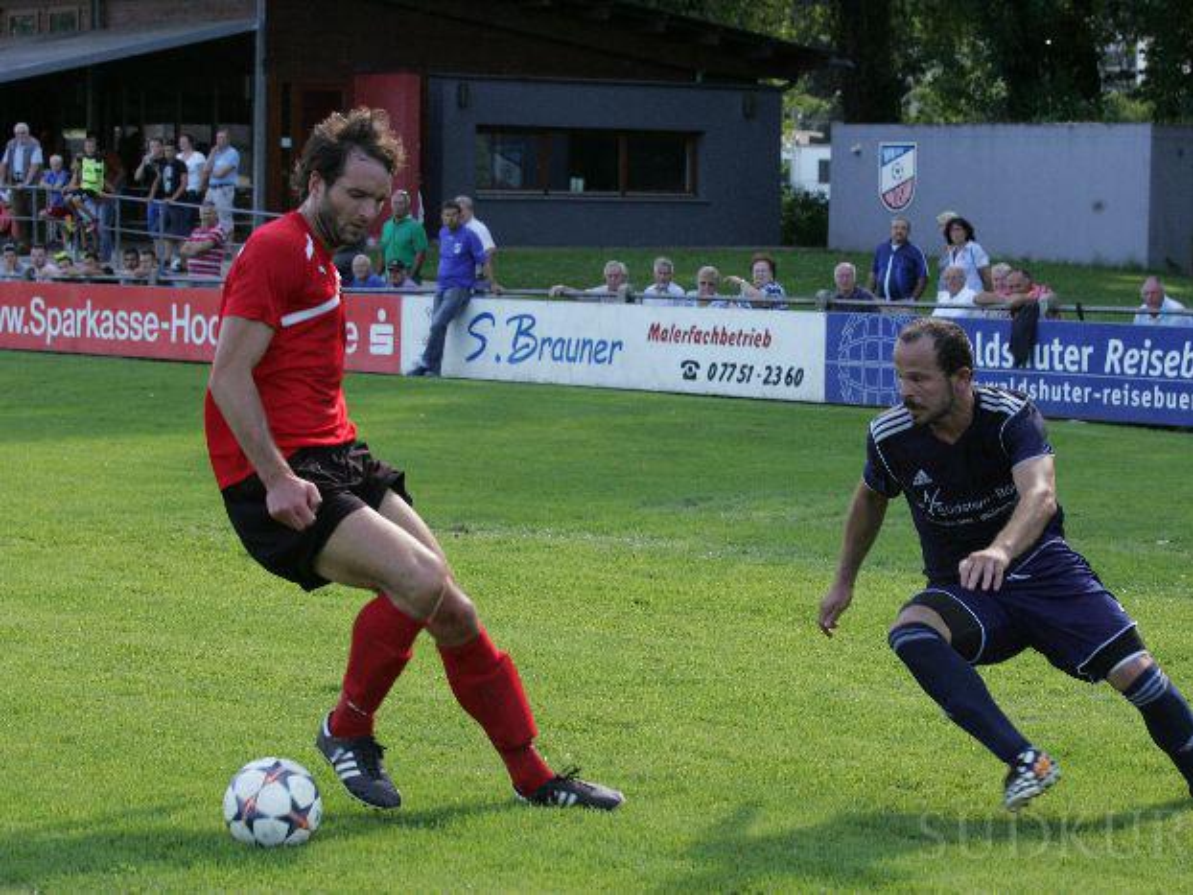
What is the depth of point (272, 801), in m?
5.85
